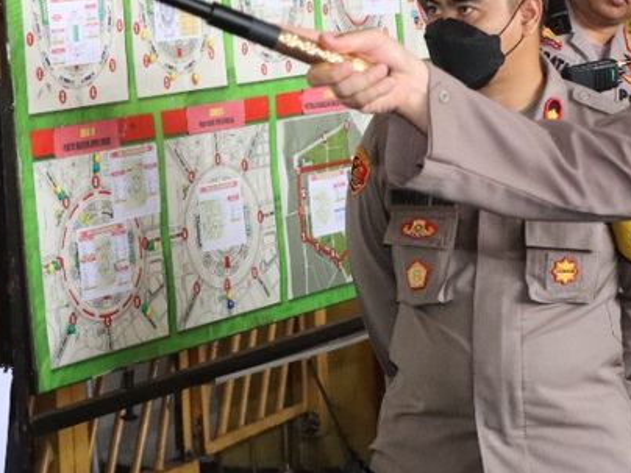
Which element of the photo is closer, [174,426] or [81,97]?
[81,97]

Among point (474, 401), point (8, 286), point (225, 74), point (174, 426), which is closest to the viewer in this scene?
point (474, 401)

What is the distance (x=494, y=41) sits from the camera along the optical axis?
9.96ft

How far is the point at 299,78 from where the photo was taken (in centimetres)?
482

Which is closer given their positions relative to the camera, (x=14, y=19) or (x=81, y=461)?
(x=14, y=19)

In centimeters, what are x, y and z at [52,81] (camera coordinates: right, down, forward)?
(-57, -33, 408)

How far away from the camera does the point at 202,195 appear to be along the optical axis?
178 inches

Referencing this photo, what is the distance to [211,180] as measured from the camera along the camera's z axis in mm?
4551

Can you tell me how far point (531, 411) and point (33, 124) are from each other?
149 cm

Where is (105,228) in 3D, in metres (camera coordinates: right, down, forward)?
(-0.47, -0.02, 4.22)

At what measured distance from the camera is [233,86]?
462 cm

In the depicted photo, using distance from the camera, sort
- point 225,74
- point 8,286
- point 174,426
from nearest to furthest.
point 8,286, point 225,74, point 174,426

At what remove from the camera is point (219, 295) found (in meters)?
4.60

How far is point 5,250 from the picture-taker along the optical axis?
3.78 metres

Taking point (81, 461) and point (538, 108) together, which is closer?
point (538, 108)

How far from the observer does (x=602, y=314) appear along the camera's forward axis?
3088mm

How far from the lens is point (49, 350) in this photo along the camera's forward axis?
4.06m

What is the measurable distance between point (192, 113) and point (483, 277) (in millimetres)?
1614

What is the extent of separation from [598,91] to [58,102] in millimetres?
1287

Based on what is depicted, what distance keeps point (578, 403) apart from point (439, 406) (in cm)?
22

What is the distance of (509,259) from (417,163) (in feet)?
3.05

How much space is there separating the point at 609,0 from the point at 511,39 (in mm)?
1224

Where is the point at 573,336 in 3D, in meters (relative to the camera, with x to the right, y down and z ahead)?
(0.42, 0.16, 3.04)
